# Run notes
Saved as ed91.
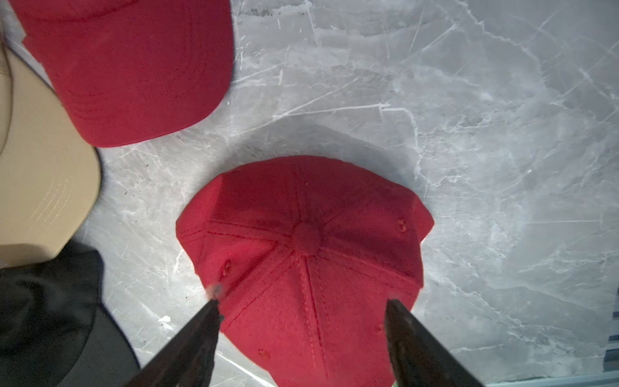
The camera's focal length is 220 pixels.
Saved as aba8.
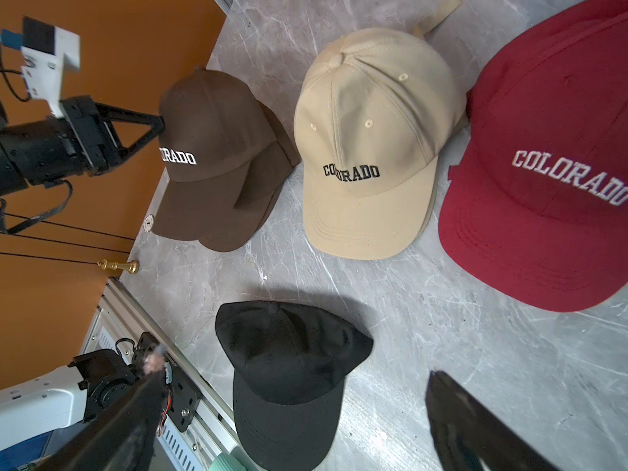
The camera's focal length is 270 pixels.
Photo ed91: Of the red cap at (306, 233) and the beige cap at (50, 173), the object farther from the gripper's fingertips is the beige cap.
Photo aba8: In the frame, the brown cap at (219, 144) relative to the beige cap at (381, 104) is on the left.
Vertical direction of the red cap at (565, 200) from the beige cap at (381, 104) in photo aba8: down
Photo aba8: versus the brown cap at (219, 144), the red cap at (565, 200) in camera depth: closer
